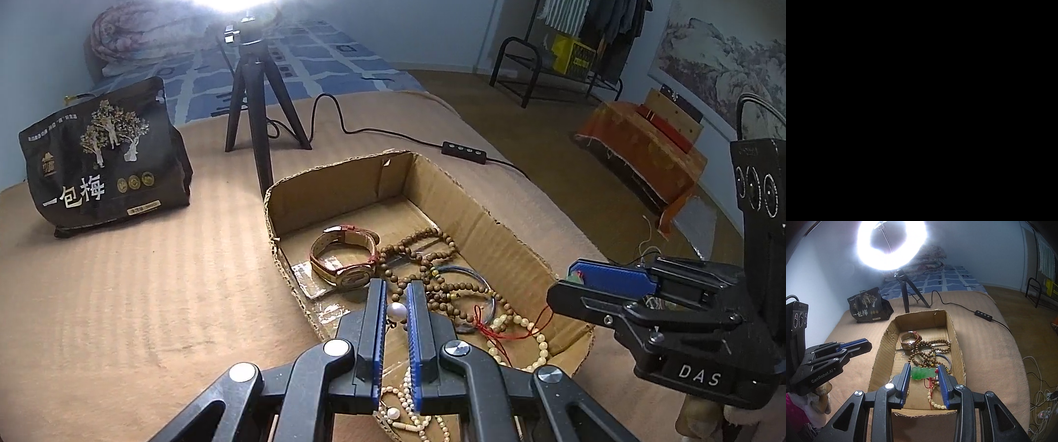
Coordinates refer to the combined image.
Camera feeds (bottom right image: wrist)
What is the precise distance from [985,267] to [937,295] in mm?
1355

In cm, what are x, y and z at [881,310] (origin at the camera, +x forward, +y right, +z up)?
(40.8, -17.5, 12.1)

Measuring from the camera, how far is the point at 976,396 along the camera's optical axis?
7.0 cm

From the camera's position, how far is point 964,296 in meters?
0.460

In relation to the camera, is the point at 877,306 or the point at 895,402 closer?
the point at 895,402

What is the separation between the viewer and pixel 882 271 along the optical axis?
95.5 centimetres

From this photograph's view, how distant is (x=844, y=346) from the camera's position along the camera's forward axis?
131 mm

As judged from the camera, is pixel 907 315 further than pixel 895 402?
Yes

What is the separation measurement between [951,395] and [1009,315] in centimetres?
116.2

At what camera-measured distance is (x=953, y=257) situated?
1117mm

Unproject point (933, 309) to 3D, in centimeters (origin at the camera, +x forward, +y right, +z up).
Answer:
(43.0, 4.2, 12.5)

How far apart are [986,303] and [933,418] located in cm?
48.0

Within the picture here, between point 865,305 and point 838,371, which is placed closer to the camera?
point 838,371

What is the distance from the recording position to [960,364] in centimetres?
18.2

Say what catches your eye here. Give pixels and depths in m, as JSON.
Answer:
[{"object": "green jade pendant", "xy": [922, 373], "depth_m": 0.123}]

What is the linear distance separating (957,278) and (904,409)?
89.8 cm

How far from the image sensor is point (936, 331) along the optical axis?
321 mm

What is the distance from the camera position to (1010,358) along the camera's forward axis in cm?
20.8
